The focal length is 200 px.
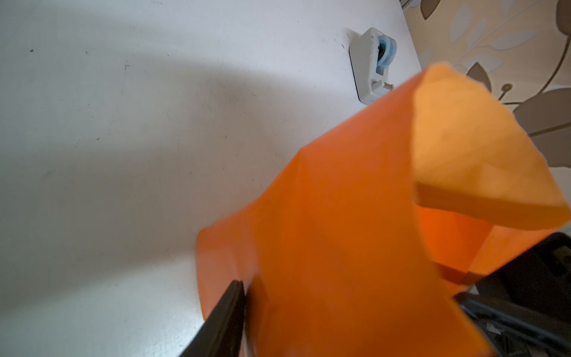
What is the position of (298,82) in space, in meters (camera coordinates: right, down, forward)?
(0.021, -0.135, 0.300)

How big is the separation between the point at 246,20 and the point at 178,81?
13.8cm

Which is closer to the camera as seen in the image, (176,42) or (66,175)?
(66,175)

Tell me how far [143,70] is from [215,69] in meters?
0.074

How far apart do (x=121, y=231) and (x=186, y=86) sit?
0.147 metres

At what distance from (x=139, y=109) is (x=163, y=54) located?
67 millimetres

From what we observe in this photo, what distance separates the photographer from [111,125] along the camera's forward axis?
17.6cm

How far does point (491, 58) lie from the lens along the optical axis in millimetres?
484

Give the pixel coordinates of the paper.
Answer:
(340, 232)

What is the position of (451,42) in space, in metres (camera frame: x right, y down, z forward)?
(0.456, -0.346, 0.543)

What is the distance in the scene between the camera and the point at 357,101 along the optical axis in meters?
0.364

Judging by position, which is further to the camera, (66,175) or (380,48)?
(380,48)

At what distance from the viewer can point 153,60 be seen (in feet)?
0.671

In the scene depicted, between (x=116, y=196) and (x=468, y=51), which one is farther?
(x=468, y=51)

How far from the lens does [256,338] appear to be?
3.17 inches

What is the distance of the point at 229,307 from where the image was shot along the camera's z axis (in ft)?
0.243

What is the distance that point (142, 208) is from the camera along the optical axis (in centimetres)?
17.4

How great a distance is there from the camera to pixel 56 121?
6.24 inches
